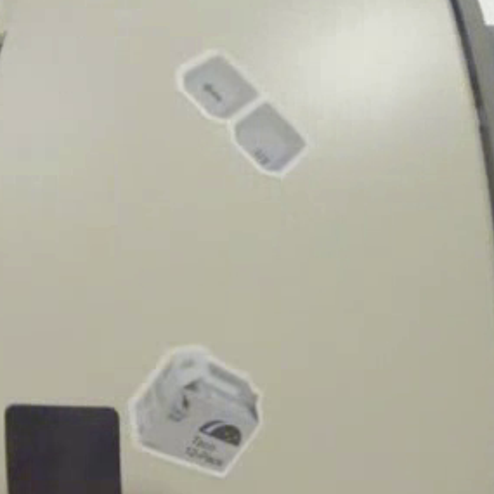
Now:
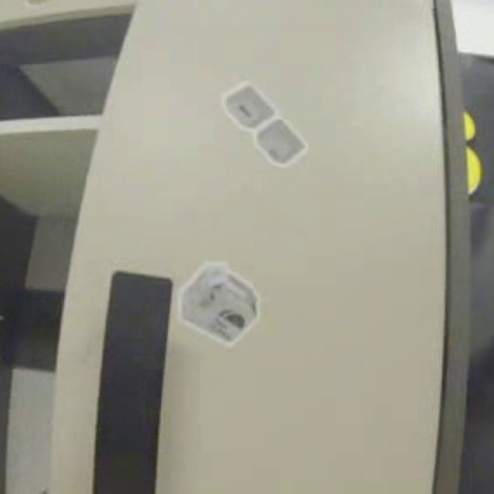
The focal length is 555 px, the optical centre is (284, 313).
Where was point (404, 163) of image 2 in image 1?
[438, 152]
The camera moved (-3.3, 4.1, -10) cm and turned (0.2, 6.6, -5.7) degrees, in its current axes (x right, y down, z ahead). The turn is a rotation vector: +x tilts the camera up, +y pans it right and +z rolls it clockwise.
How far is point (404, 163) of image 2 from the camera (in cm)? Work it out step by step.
Match in image 1: (438, 152)
Lens distortion: too large to triangulate
Estimated depth: about 39.6 cm
